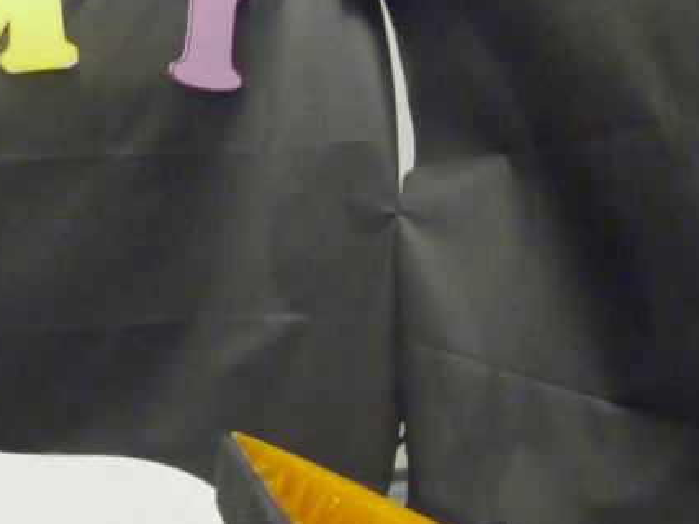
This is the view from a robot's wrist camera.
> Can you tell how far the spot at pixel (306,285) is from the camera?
110.0 centimeters.
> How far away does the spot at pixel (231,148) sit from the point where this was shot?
105.2 centimeters.
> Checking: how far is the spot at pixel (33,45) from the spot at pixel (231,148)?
47.8 centimeters.
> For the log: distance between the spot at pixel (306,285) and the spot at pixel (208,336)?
24.8 centimeters.
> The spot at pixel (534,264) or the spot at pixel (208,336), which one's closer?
The spot at pixel (534,264).
